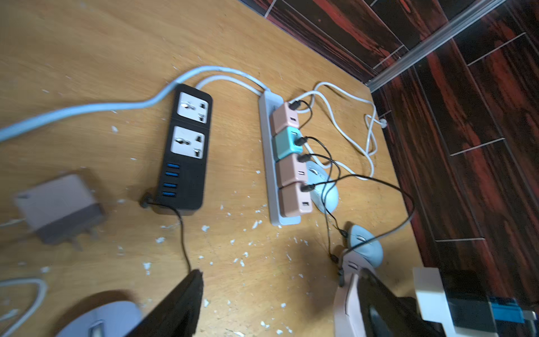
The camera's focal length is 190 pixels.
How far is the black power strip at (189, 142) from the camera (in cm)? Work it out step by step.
Actual size ~ 15.5 cm
Endpoints: (170, 206), (205, 93)
Apparent size = sqrt((205 - 170)**2 + (206 - 93)**2) = 118 px
Depth = focal length * actual size / apparent size = 190 * 15.5 / 118 = 25.0 cm
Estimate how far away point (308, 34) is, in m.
0.554
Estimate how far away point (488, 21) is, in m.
0.542
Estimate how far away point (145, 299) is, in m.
0.191
